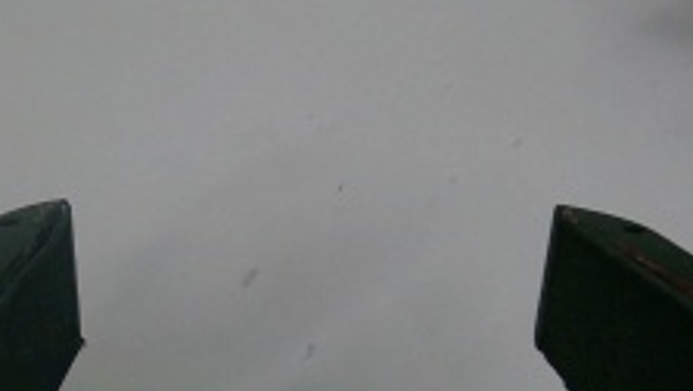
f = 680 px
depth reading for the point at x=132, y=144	0.174 meters
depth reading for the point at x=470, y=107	0.203 meters
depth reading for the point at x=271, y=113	0.189 meters
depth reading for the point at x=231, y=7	0.215 meters
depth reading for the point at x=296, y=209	0.170 meters
